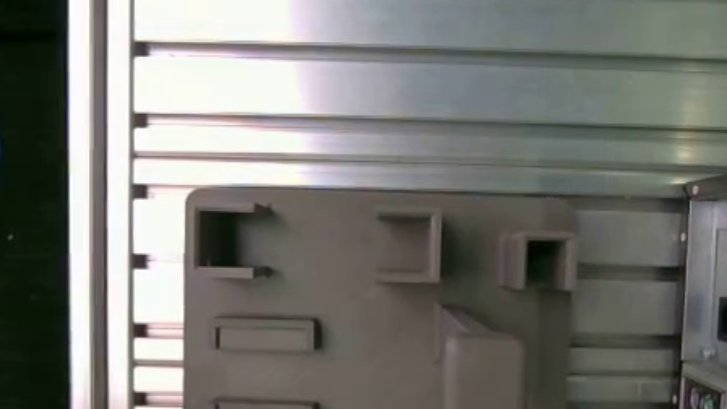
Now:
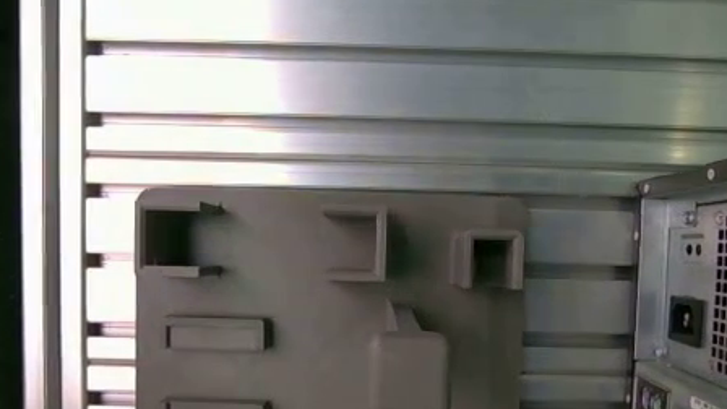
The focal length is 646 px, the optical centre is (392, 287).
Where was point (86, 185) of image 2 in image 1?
[134, 186]
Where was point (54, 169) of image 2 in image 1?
[101, 170]
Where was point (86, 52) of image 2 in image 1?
[134, 53]
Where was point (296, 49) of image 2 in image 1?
[342, 50]
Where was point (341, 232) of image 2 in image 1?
[390, 234]
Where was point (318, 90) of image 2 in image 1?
[364, 91]
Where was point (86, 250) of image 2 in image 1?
[133, 251]
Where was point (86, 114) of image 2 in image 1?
[134, 115]
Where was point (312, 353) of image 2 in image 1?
[360, 354]
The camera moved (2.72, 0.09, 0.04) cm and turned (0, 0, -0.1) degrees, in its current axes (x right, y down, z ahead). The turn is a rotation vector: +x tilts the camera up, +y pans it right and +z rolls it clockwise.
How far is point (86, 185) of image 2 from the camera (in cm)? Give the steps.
Same point in image 1: (134, 186)
Lens distortion: small
Without the rotation = (134, 186) rotated by (0, 0, 0.1) degrees = (134, 186)
Disparity in x = 134 - 86 = 48 px
Pixels from centre = 134 - 392 = -258 px
Depth = (focal length * move right - pixels from centre * move ahead) / disparity = (646 * 2.72 - (-258) * 0.04) / 48 = (1757.12 - (-10.32)) / 48 = 1767.44 / 48 = 36.8 cm
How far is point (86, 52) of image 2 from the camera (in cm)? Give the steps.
Same point in image 1: (134, 53)
Lens distortion: small
Without the rotation = (134, 53) rotated by (0, 0, 0.1) degrees = (134, 53)
Disparity in x = 134 - 86 = 48 px
Pixels from centre = 134 - 392 = -258 px
Depth = (focal length * move right - pixels from centre * move ahead) / disparity = (646 * 2.72 - (-258) * 0.04) / 48 = (1757.12 - (-10.32)) / 48 = 1767.44 / 48 = 36.8 cm
